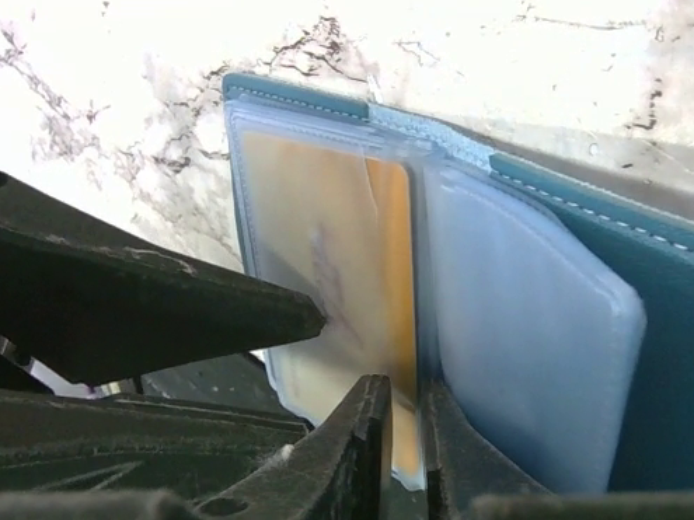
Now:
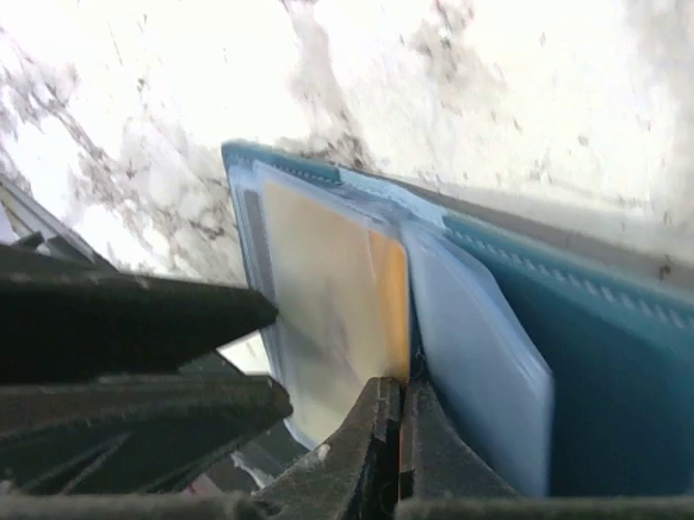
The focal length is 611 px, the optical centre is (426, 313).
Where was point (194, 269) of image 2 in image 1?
[157, 213]
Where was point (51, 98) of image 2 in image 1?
[7, 48]
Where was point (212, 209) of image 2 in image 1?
[178, 138]
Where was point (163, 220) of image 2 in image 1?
[125, 163]
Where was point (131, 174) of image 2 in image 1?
[91, 117]
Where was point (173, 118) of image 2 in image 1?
[138, 40]
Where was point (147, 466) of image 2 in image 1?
moved
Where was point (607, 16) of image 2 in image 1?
out of view
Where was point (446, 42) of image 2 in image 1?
out of view
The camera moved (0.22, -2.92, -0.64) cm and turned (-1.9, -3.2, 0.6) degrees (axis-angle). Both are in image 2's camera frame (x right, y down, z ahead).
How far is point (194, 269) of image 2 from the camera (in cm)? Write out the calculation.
Same point in image 1: (157, 213)
Lens distortion: small
Corrected for the turn = (157, 213) rotated by (1.9, 3.2, -0.6) degrees = (194, 197)
Shift in y = 197 - 269 = -72 px
Pixels from centre = 197 - 313 = -116 px
Depth = (focal length * move down - pixels from centre * move ahead) / shift = (611 * (-2.92) - (-116) * (-0.64)) / (-72) = (-1784.12 - 74.24) / (-72) = -1858.36 / (-72) = 25.8 cm
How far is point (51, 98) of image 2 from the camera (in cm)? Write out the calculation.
Same point in image 1: (7, 48)
Lens distortion: too large to triangulate
Depth by eye ~ 31.2 cm
